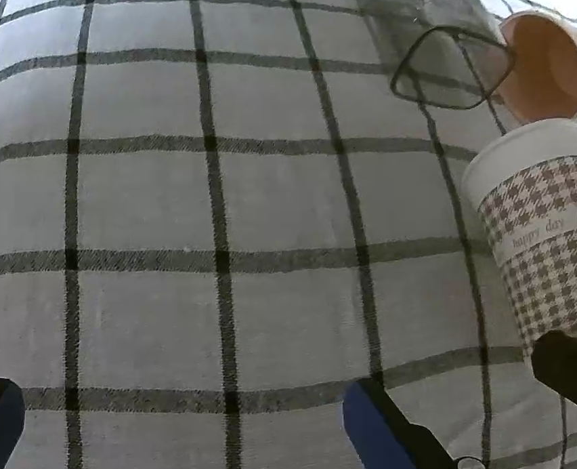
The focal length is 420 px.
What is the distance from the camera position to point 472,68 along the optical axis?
251 millimetres

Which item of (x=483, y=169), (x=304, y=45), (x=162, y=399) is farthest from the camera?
(x=304, y=45)

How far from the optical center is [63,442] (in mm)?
121

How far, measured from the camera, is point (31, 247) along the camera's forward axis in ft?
0.469

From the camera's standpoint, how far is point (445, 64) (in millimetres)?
242

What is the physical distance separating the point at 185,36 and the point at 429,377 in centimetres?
20.2

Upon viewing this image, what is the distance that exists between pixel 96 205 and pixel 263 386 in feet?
0.321

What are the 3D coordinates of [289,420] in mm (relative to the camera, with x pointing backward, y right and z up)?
(-146, 3, -69)

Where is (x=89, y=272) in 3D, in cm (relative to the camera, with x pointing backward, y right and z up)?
(-14.6, -7.5, -1.4)

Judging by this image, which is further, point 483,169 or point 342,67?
point 342,67

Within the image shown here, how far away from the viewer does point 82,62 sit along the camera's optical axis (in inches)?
7.09

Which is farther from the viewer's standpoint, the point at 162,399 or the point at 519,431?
the point at 519,431

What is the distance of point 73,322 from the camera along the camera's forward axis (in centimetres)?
13.8

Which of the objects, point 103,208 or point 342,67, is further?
point 342,67

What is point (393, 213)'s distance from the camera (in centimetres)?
18.9

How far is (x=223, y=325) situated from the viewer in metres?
0.152

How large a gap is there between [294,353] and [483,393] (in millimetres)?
96

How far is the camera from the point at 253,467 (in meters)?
0.136

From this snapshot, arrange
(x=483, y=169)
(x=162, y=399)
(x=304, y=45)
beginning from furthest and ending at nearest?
1. (x=304, y=45)
2. (x=483, y=169)
3. (x=162, y=399)

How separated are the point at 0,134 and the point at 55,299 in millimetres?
87

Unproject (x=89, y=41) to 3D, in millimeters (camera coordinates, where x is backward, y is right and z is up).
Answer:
(-186, -98, 106)

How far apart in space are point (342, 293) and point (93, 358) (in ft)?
0.330

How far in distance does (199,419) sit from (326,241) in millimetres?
87
